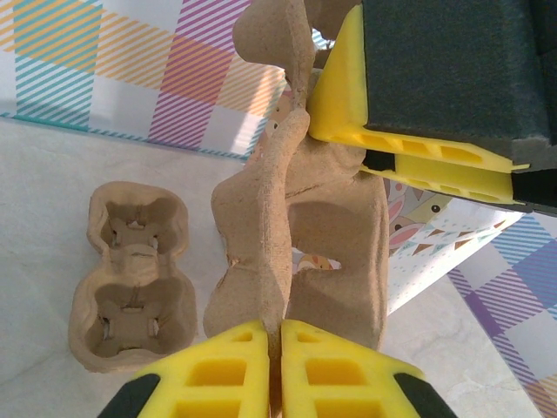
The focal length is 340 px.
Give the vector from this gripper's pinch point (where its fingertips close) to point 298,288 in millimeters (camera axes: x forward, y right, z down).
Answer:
(66, 11, 1)

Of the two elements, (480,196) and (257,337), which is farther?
(480,196)

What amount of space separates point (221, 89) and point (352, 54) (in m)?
0.48

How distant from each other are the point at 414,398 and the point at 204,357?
0.133 feet

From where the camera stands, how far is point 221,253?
0.45 metres

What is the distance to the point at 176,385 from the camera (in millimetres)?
60

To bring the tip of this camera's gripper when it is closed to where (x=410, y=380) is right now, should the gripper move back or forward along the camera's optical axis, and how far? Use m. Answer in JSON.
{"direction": "back", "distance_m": 0.032}

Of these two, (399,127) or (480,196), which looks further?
(480,196)

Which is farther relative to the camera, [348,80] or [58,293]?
[58,293]

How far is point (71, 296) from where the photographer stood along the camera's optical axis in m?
0.33

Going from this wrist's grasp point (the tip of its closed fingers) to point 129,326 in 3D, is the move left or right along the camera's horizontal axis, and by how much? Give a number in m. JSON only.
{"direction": "left", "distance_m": 0.141}

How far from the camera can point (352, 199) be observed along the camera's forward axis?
0.15 meters

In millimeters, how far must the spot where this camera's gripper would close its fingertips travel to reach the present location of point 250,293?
15

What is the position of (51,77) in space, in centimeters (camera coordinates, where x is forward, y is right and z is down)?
(44.9, -29.5, -17.6)

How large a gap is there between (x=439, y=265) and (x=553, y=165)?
0.801 ft

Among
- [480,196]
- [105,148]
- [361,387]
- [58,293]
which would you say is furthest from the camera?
[105,148]

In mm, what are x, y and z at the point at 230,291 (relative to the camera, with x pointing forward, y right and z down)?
(106, -13, 25)

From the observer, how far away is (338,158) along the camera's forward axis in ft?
0.41

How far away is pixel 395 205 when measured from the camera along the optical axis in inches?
9.28

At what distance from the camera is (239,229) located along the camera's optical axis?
10.2 cm

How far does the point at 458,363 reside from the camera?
20.06 inches

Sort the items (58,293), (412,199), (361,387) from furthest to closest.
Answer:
(58,293) → (412,199) → (361,387)

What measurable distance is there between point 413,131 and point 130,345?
0.32 meters

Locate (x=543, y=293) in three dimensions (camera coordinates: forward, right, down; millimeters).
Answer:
(596, 476, 146)

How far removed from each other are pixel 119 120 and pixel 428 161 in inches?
19.85

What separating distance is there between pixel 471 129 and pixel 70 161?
486 millimetres

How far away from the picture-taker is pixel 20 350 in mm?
284
